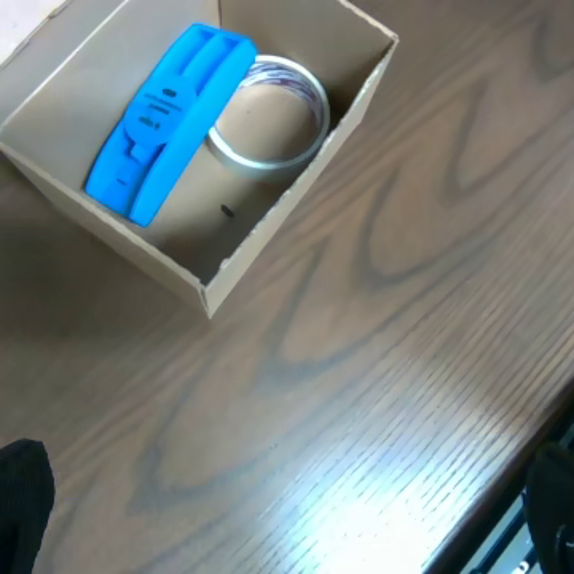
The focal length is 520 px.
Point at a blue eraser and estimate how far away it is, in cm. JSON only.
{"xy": [172, 112], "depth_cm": 33.3}
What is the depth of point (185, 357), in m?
0.350
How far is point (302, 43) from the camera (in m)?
0.354
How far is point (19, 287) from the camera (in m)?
0.351
